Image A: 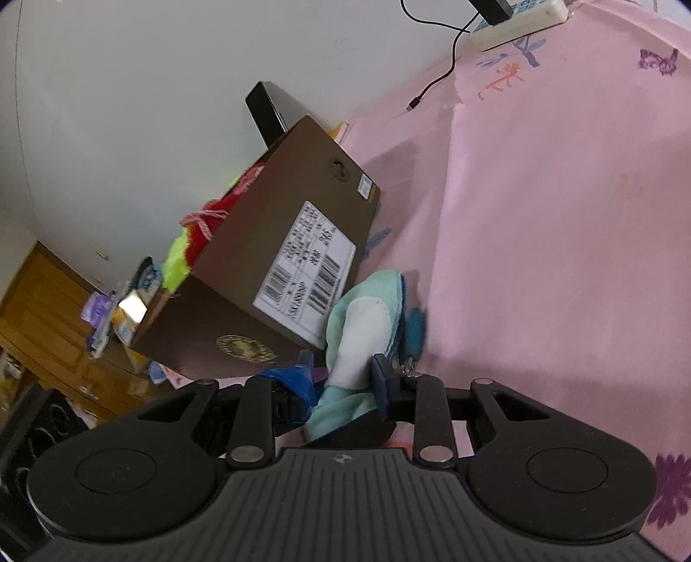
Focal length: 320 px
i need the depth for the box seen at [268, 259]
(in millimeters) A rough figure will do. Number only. 206
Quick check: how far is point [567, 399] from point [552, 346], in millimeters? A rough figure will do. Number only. 26
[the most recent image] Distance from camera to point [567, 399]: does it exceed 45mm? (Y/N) Y
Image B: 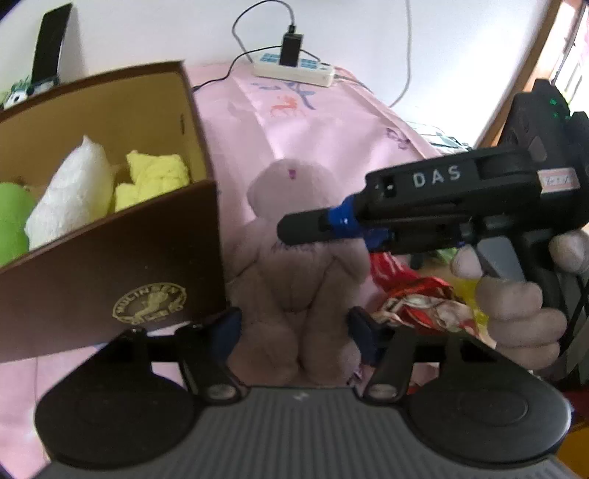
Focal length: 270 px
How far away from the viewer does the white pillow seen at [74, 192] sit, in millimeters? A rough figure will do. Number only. 147
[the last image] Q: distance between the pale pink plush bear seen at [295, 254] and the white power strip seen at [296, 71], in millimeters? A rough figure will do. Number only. 462
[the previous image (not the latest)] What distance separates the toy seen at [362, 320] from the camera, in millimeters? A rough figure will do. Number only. 151
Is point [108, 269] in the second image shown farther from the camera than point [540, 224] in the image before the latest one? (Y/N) N
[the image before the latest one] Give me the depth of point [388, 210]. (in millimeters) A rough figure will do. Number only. 294
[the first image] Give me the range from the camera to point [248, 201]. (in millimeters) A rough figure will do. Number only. 207
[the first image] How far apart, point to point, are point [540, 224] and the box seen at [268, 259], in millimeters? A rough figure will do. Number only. 167
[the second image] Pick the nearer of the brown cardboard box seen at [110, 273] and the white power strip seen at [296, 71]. brown cardboard box
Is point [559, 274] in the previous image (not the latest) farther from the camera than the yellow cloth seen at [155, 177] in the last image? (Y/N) N
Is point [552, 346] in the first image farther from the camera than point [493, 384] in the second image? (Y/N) Y
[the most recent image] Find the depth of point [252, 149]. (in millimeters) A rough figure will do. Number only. 302
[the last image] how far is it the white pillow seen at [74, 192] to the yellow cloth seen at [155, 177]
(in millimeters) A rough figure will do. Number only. 70
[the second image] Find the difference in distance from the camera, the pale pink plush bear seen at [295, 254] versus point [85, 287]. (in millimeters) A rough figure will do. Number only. 73
